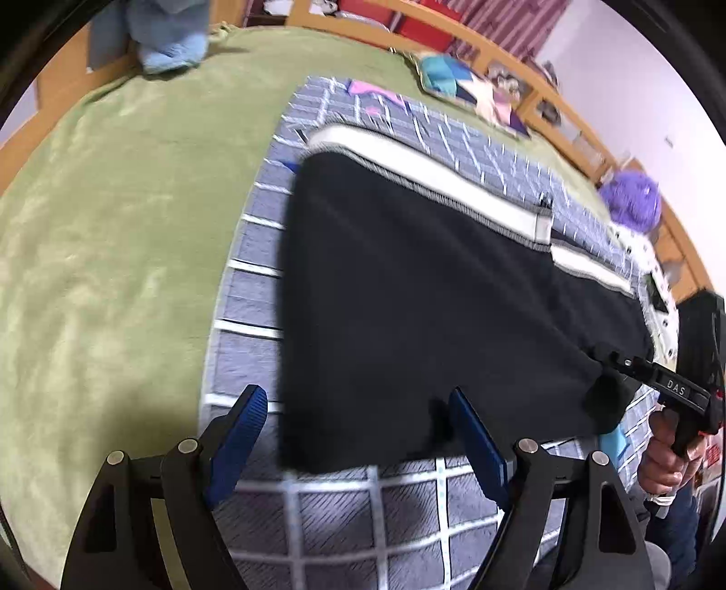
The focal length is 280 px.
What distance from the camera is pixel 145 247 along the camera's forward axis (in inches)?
5.40

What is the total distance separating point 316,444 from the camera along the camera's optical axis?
0.115 metres

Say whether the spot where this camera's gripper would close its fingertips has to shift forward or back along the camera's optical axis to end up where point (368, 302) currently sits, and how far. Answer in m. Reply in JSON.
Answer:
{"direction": "forward", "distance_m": 0.021}

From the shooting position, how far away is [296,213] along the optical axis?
0.550 feet

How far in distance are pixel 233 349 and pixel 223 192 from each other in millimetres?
124

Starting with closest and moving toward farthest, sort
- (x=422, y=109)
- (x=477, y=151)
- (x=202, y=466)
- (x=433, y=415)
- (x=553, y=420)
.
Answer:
(x=202, y=466) < (x=433, y=415) < (x=553, y=420) < (x=477, y=151) < (x=422, y=109)

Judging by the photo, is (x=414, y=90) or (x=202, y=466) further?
(x=414, y=90)

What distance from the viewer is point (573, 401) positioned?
0.173 m

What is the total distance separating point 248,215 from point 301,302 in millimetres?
81

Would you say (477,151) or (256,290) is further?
(477,151)

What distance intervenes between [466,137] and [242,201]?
0.425 metres

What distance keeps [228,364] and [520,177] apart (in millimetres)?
548

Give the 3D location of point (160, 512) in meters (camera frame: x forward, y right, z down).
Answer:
(0.078, -0.089, 0.088)

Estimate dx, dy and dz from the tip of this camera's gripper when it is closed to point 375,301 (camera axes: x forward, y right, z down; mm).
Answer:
(23, 10, -43)

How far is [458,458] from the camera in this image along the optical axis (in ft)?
0.464

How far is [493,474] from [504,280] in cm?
17.4

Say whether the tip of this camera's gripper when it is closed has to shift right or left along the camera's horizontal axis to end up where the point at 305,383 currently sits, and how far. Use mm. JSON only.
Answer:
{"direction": "left", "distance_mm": 24}

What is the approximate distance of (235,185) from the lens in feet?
0.597

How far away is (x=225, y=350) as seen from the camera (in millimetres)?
128

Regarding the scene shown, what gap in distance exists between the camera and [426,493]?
12.6 cm

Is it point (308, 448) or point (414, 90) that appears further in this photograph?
point (414, 90)

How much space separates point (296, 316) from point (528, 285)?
7.99 inches

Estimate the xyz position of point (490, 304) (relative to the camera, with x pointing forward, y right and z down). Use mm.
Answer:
(186, 95, -8)

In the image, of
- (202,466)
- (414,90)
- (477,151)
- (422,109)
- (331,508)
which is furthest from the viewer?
(414,90)

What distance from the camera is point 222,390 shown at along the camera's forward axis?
0.118 metres

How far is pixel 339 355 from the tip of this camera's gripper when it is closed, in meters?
0.018

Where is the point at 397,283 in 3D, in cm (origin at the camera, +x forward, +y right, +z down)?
(16.6, 2.4, -1.9)
